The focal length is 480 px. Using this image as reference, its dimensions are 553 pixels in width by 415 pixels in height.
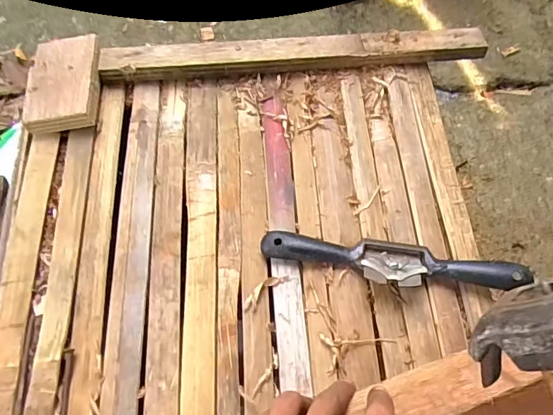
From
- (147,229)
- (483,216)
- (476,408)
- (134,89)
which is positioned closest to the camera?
(476,408)

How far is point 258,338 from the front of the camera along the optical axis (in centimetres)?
35.6

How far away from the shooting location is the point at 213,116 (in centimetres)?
44.3

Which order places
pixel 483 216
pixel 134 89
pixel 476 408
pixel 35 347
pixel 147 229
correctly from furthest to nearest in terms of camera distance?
pixel 483 216, pixel 134 89, pixel 147 229, pixel 35 347, pixel 476 408

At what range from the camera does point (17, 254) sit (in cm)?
38.0

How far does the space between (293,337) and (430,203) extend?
15.9 centimetres

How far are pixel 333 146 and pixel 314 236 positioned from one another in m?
0.088

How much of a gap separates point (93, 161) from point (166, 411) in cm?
21.1

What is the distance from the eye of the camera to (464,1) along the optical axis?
3.525ft

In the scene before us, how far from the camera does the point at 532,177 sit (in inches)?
33.59

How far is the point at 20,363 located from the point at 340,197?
264mm

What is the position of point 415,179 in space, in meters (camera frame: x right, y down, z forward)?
(0.120, -0.024, 0.409)

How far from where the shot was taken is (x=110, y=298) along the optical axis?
0.369 meters

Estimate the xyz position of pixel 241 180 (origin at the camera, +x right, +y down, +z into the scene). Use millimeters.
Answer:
(-29, -23, 415)

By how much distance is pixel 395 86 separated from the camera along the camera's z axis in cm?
45.0

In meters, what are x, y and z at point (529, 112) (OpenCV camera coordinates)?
(0.499, -0.188, 0.925)

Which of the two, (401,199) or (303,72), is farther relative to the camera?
(303,72)

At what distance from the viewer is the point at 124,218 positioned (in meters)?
0.395

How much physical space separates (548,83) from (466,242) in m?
0.774

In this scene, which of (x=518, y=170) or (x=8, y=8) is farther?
(x=8, y=8)

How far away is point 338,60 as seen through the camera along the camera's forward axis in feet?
1.486

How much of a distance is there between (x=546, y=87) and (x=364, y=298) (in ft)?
2.761

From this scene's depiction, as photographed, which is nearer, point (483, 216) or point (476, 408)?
point (476, 408)
